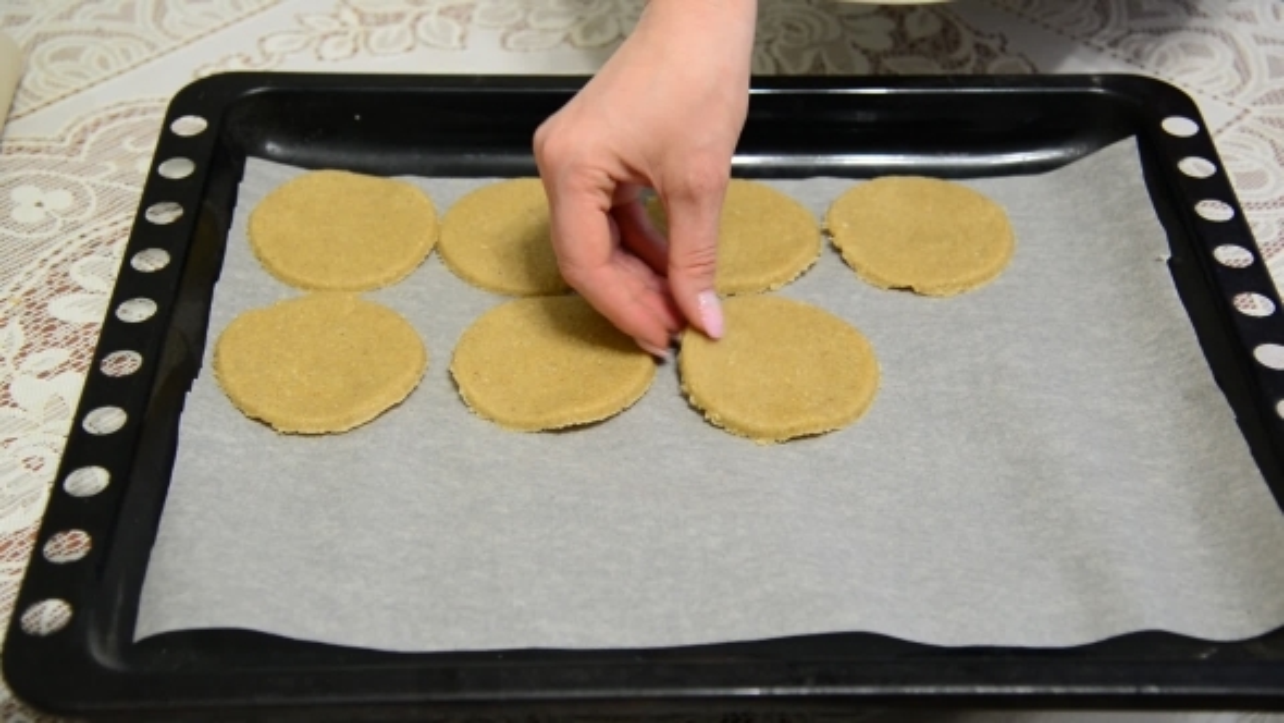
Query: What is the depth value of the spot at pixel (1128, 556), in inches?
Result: About 24.4 in
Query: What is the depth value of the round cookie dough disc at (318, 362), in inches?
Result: About 26.5 in
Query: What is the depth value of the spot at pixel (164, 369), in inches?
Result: About 25.8 in
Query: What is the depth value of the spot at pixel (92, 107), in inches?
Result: About 31.9 in
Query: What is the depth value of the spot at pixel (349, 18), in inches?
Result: About 34.5 in
